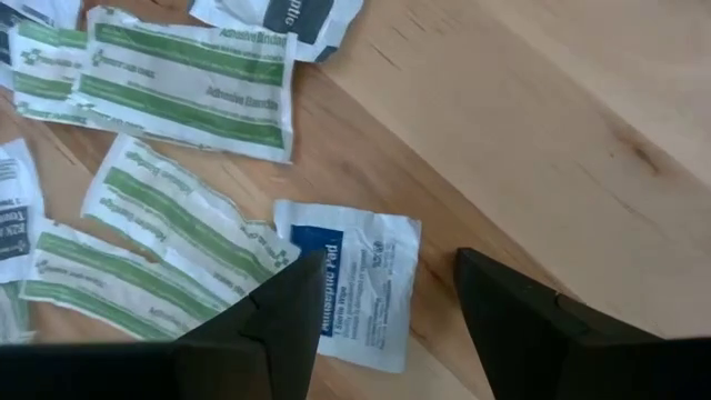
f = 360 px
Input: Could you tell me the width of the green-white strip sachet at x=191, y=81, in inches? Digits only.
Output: 1.5
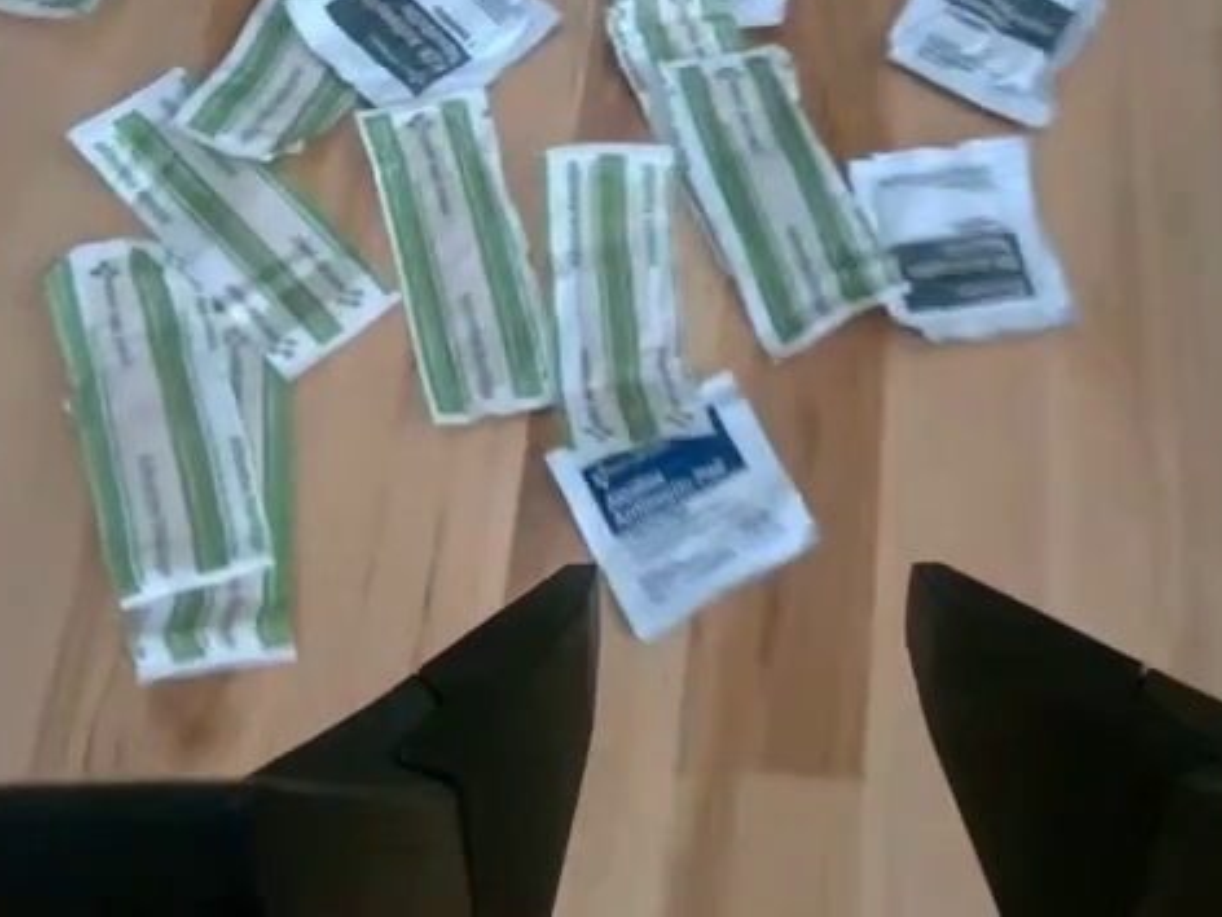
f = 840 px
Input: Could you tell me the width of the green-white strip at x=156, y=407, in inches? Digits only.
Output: 1.4
